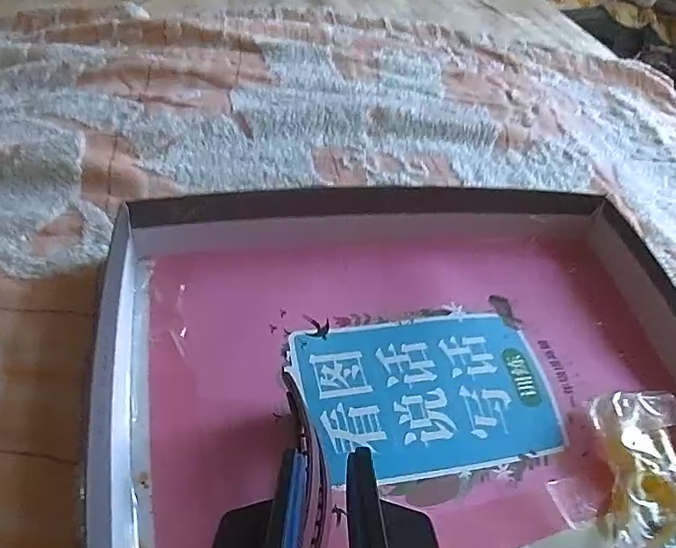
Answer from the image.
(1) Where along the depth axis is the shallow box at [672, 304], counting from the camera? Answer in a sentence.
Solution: The shallow box at [672, 304] appears at a camera distance of 11 inches.
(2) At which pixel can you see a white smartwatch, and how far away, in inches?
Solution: I can't spot any white smartwatch.
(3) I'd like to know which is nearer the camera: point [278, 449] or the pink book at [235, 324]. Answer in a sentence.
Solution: Looking at point [278, 449] and the pink book at [235, 324], the camera sits closer to point [278, 449].
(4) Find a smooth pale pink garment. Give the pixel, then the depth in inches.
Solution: There isn't a smooth pale pink garment in this view.
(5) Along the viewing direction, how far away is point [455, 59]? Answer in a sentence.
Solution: Measured from the camera, point [455, 59] is 22 inches away.
